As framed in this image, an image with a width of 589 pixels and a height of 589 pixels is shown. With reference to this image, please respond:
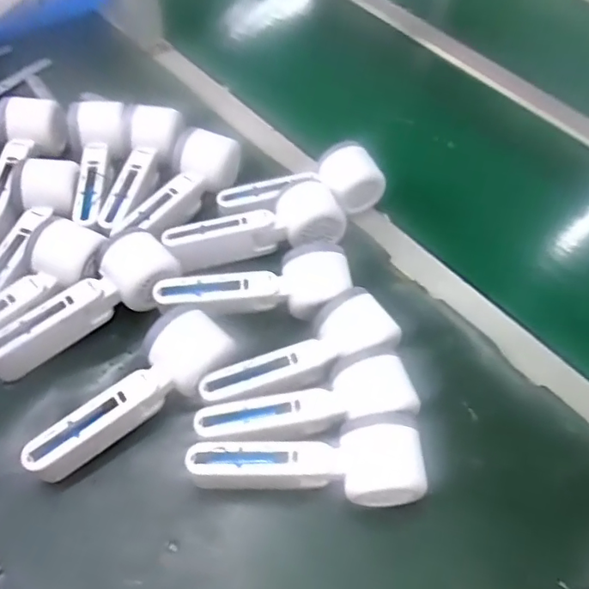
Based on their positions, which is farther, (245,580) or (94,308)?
(94,308)

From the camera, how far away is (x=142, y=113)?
1.806 feet

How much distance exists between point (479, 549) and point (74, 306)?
0.363m

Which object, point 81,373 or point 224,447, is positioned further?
point 81,373

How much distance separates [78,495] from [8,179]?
0.960 feet

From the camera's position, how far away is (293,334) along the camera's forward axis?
1.524 ft

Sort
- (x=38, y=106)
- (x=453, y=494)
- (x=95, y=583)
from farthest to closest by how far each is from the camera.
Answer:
1. (x=38, y=106)
2. (x=453, y=494)
3. (x=95, y=583)

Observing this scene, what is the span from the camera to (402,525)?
40.2 cm

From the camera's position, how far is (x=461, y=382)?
0.470 meters

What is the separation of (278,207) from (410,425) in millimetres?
236

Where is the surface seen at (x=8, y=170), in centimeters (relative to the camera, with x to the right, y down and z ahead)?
(-26.5, -11.5, 51.0)

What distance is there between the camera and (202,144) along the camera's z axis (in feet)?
1.779

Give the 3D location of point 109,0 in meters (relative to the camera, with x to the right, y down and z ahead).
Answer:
(-0.257, -0.408, 0.764)

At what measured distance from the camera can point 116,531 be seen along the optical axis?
15.40 inches

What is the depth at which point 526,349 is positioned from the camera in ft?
1.652

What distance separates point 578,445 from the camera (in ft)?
1.432

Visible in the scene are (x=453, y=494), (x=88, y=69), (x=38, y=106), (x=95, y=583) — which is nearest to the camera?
(x=95, y=583)

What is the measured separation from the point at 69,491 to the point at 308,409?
18.4 centimetres

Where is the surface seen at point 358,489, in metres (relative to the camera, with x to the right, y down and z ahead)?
(0.045, 0.136, 0.384)

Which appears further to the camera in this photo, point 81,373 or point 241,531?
point 81,373

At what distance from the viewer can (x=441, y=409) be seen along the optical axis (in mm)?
462

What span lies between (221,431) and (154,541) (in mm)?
89

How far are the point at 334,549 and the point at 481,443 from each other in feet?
0.477
